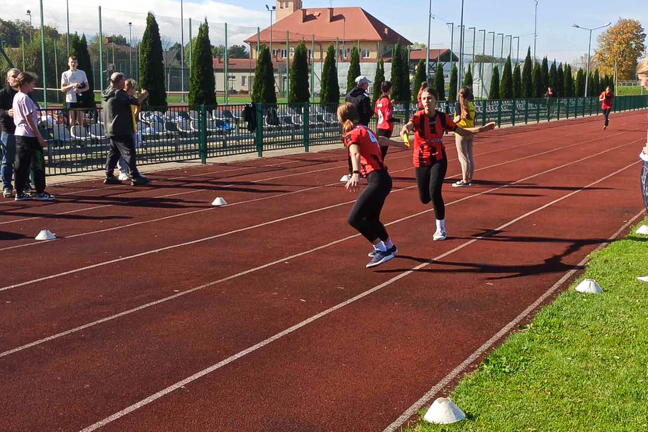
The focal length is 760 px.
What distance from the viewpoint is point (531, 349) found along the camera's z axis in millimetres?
5203

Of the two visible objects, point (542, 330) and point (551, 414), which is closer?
point (551, 414)

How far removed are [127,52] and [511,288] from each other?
40.0m

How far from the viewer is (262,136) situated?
20.1 m

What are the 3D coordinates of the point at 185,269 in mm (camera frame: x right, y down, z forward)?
(-1423, 553, 7758)

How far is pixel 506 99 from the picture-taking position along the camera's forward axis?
124 ft

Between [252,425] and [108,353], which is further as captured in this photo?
[108,353]

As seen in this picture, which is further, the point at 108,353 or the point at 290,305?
the point at 290,305

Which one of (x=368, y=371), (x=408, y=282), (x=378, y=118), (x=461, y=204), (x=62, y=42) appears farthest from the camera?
(x=62, y=42)

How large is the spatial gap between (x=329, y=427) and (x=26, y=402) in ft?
6.02

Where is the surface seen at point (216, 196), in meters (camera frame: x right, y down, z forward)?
(-1.83, -0.33, 12.87)

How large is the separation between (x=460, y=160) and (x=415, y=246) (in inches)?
207

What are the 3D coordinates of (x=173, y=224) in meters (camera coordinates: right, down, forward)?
(-2.05, 0.12, 10.34)

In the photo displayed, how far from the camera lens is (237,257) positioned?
832cm

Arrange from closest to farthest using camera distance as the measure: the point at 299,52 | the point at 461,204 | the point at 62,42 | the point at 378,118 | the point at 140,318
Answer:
1. the point at 140,318
2. the point at 461,204
3. the point at 378,118
4. the point at 299,52
5. the point at 62,42

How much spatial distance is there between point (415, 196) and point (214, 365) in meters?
8.27

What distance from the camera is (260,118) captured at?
19906 millimetres

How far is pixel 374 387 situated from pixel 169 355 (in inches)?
60.2

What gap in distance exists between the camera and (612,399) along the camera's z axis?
14.1ft

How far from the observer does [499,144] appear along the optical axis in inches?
997

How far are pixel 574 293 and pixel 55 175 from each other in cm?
1140

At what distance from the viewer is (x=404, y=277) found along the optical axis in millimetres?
7488

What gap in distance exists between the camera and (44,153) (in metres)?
14.4
